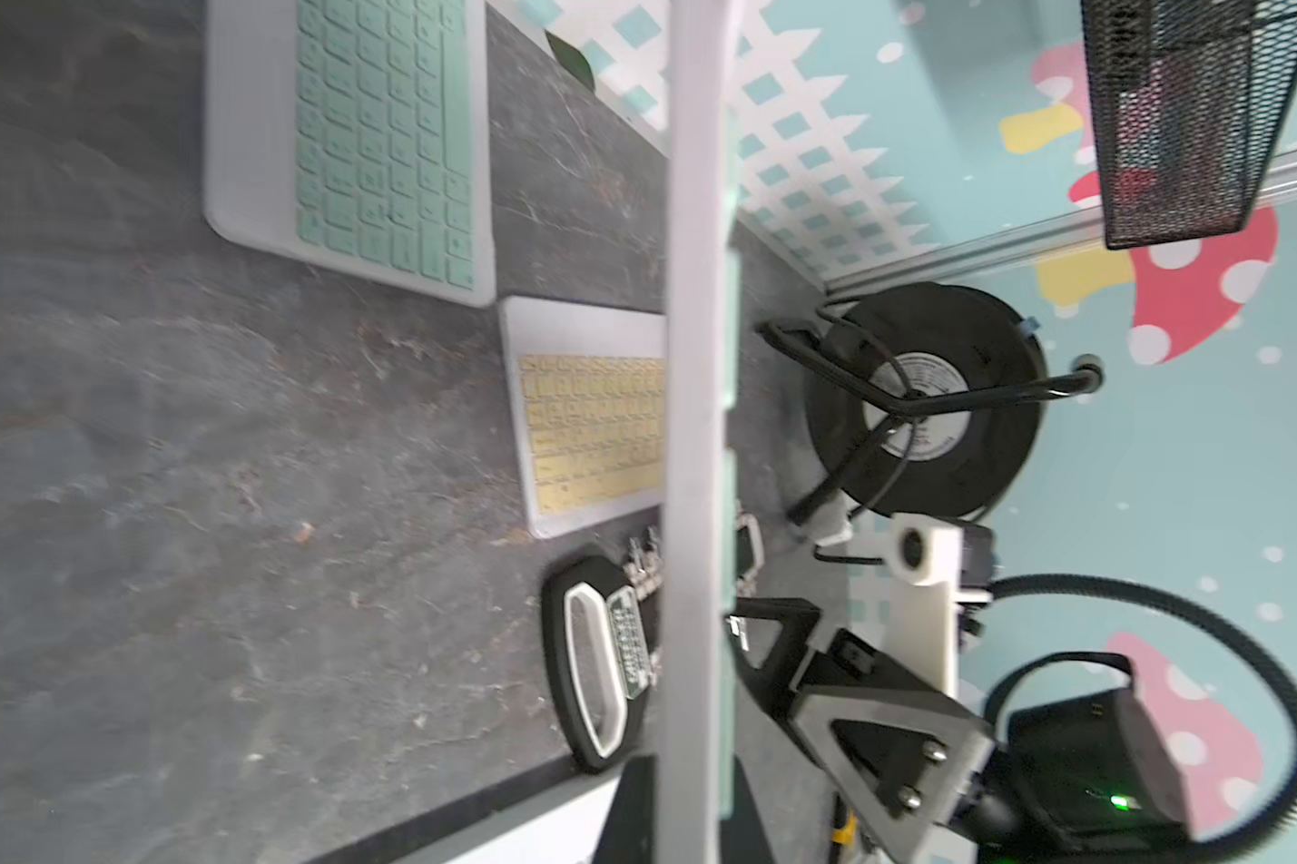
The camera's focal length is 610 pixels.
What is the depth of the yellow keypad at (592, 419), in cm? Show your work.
Real span ≈ 10.3 cm
Endpoints: (592, 357), (592, 505)
Span in pixels = 505 - 357 = 148 px
Distance from the camera = focal length * real span / span in pixels = 610 * 10.3 / 148 = 42.5 cm
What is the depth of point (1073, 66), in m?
0.540
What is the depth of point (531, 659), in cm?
38.9
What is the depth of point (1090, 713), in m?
0.320
